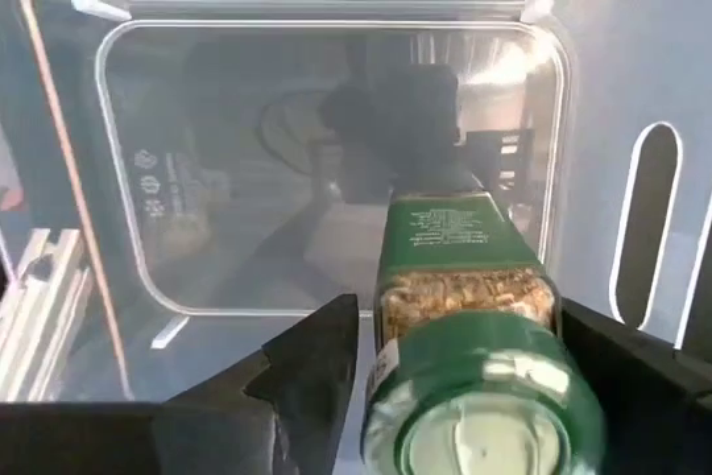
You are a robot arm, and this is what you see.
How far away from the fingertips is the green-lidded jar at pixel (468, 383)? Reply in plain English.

Distance from the claw tips to the green-lidded jar at pixel (468, 383) is estimated at 3.9 cm.

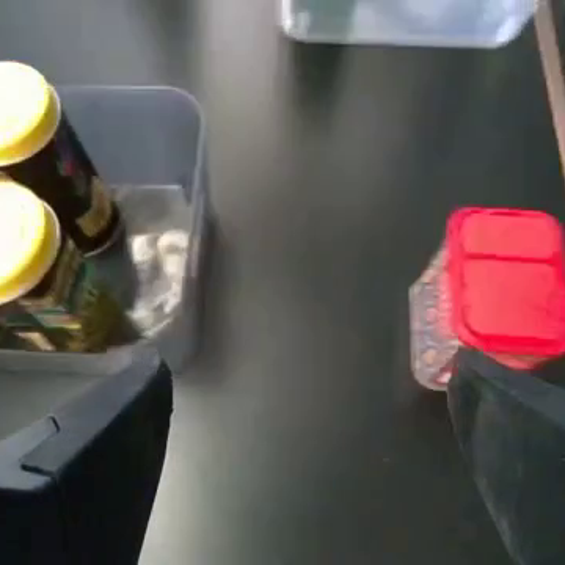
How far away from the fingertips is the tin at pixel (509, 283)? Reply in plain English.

Distance from the claw tips to the tin at pixel (509, 283) is estimated at 13.7 cm.

